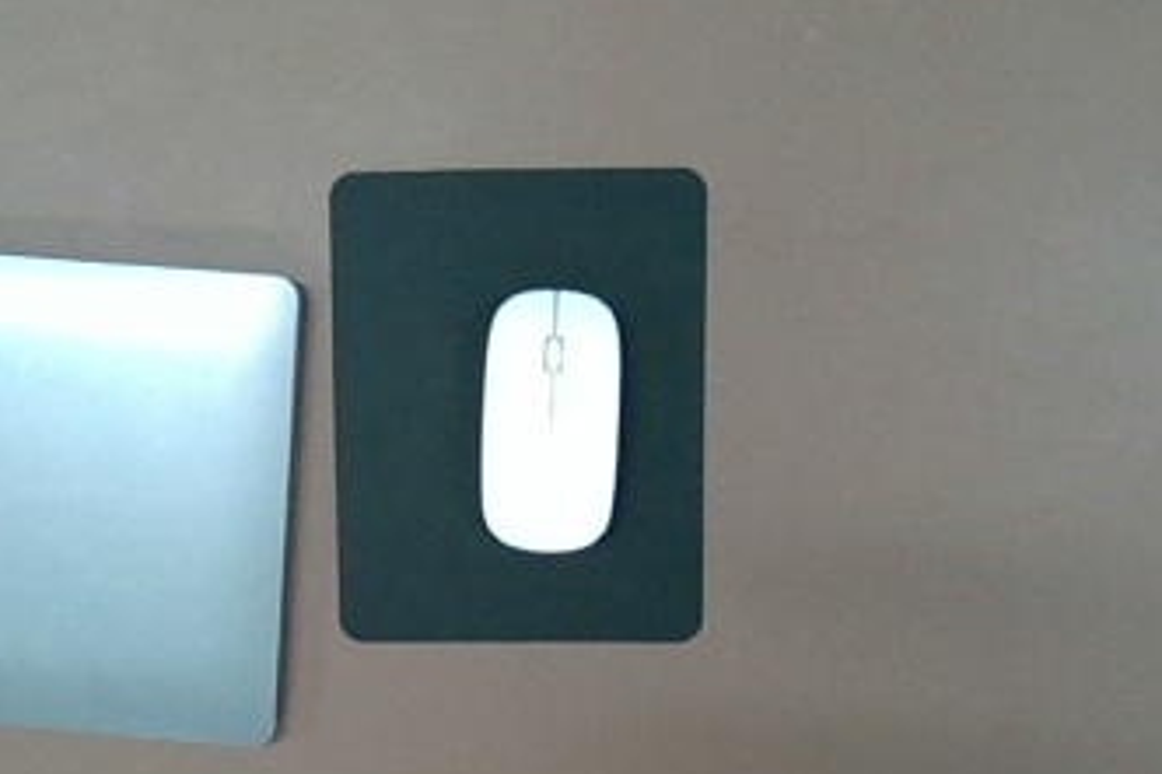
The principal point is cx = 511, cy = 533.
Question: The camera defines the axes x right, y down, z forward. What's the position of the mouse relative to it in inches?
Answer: (0.7, -1.9, 23.2)

